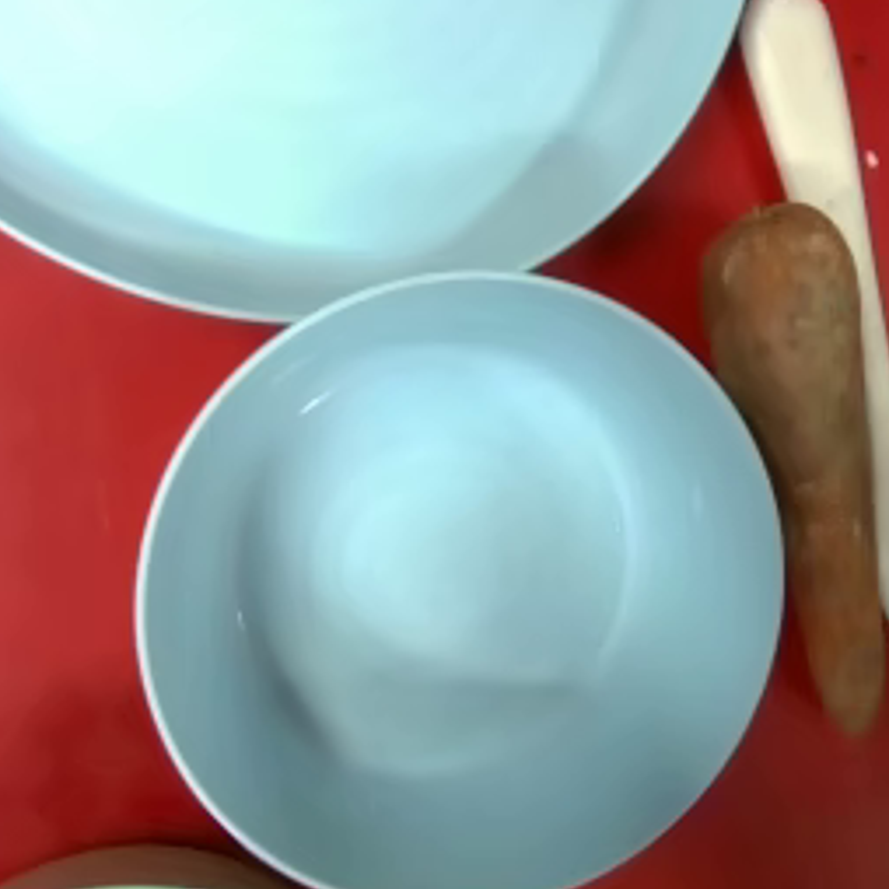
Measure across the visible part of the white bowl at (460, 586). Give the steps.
Actual size ≈ 11.8 cm
Edge pixels: (138, 595), (782, 595)
Size in the image = 782 − 138 = 644 px
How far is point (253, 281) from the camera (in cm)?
22.1
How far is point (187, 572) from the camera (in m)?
0.205
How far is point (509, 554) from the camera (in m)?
0.252
